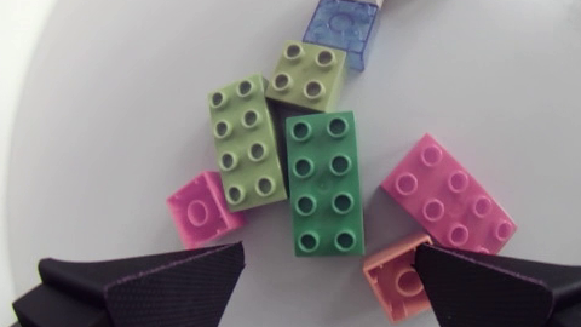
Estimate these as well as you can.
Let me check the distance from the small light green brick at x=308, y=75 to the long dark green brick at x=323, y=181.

about 1.9 inches

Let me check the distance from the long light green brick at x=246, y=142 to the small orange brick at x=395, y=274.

about 3.5 inches

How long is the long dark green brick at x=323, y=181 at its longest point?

about 2.4 inches

